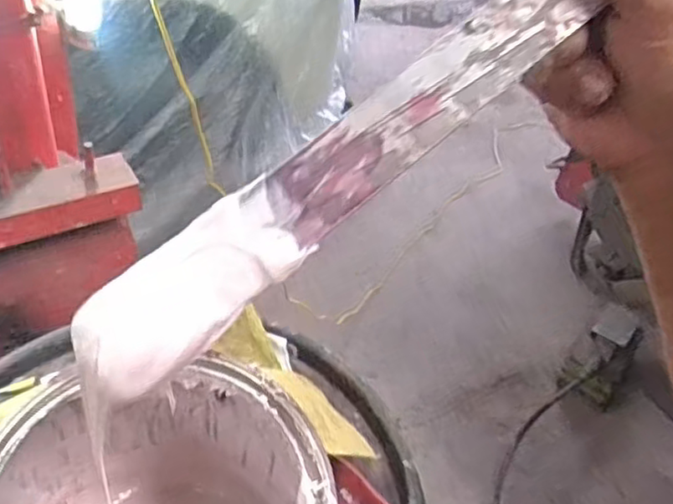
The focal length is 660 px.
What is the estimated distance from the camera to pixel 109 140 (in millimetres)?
1440

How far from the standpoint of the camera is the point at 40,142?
2.454 ft

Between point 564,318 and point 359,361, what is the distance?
0.573 m

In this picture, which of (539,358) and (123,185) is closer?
(123,185)

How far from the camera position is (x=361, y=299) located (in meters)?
2.058

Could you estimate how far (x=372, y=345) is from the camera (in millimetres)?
1966

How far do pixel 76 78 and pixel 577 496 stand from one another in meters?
1.483

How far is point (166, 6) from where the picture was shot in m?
1.400

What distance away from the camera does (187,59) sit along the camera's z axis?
56.19 inches

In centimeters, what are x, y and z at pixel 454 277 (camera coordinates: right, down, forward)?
(35.9, 7.4, 204.9)

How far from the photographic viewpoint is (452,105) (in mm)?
249

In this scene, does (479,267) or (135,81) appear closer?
(135,81)

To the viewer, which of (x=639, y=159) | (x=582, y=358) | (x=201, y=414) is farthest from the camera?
(x=582, y=358)

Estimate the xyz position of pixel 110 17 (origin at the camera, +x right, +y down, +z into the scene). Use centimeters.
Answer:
(-48.4, -50.2, 134.2)

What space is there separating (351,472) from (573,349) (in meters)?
1.408

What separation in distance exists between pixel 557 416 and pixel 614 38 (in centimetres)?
161.8

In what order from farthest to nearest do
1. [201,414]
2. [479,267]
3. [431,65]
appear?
[479,267]
[201,414]
[431,65]

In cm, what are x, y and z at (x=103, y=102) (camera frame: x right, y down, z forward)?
(-51.7, -33.2, 140.8)

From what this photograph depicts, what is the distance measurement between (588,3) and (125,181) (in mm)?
600

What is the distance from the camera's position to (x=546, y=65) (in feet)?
0.877

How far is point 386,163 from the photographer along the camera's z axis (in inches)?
9.62

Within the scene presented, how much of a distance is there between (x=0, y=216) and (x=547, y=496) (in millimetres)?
1374

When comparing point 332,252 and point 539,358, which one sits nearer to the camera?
point 539,358
